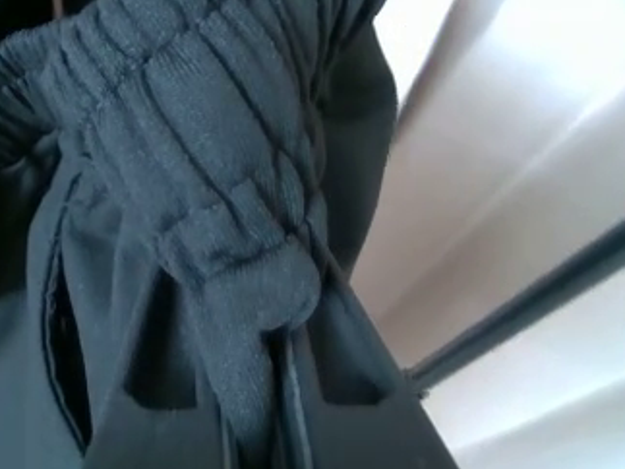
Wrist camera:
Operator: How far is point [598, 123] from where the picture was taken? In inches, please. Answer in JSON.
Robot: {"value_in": 24.1}
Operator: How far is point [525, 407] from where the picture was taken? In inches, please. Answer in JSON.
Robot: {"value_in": 32.3}
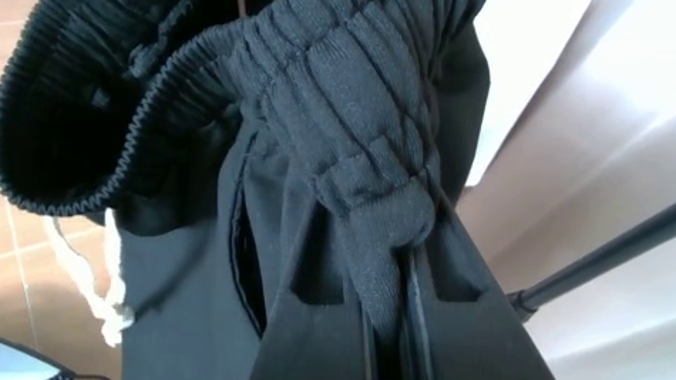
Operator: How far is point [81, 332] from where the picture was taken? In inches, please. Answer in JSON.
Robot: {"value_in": 41.8}
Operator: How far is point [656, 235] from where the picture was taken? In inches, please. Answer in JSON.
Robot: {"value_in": 13.5}
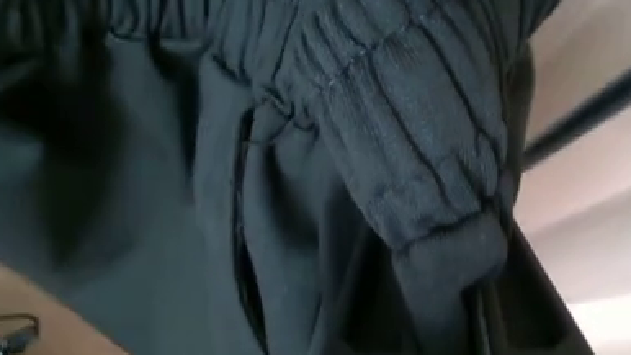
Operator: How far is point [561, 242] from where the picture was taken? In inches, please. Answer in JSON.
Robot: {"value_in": 32.3}
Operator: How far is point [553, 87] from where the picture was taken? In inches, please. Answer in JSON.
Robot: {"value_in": 27.1}
